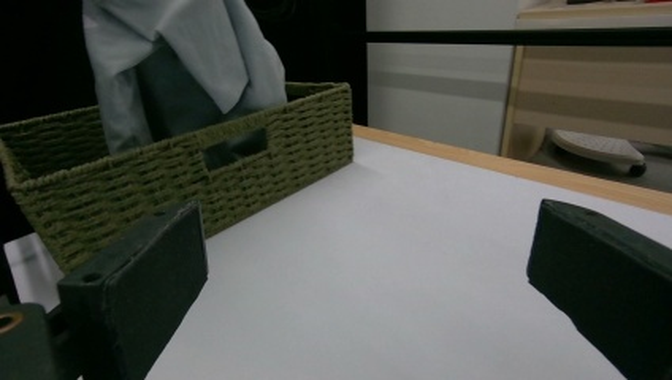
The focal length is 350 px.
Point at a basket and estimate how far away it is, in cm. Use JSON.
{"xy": [84, 190], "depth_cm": 29.4}
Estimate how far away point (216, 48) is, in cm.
34.8
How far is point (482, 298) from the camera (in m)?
0.280
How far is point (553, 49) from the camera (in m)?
1.255
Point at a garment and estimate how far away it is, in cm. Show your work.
Position in the image: (202, 53)
Edge pixels: (96, 77), (267, 42)
Apparent span = √((267 - 96)² + (77 - 42)²) = 175 px
Actual span ≈ 17.1 cm
Depth = focal length × actual span / apparent span = 350 × 17.1 / 175 = 34.2 cm
